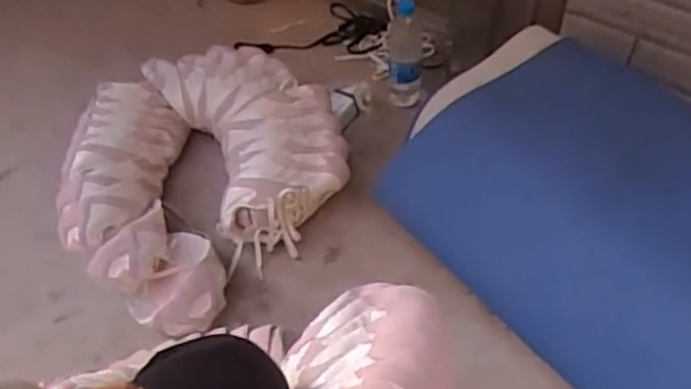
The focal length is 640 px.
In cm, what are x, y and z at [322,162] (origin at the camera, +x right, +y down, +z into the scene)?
(-3.6, -5.1, 101.8)

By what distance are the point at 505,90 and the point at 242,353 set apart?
2.021 feet

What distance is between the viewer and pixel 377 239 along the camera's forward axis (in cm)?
101.6

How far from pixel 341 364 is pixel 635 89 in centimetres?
68.2

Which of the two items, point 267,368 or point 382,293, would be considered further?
point 382,293

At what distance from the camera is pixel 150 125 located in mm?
1114

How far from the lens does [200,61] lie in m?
1.15

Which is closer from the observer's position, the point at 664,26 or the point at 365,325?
the point at 365,325

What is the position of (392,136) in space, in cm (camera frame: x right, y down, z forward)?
(8.6, -10.6, 117.8)

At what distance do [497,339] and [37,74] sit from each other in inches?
38.20

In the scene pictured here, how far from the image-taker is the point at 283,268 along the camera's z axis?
1.02 m

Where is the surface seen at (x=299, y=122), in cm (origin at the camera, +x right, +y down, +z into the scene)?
(-7.5, -11.9, 106.5)

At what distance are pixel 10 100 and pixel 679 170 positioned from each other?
1.22 meters

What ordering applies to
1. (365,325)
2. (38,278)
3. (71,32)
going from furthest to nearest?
1. (71,32)
2. (38,278)
3. (365,325)

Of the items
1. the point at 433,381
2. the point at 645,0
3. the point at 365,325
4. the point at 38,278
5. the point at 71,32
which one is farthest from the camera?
the point at 71,32

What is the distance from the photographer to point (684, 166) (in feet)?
3.31

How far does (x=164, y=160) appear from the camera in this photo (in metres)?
1.11

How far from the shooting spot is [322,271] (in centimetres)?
101.8

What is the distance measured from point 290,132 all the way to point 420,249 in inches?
10.98

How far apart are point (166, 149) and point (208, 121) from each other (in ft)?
0.29

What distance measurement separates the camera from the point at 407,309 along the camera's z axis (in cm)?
55.3

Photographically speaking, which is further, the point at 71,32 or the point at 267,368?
the point at 71,32

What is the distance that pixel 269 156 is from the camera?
100.5cm
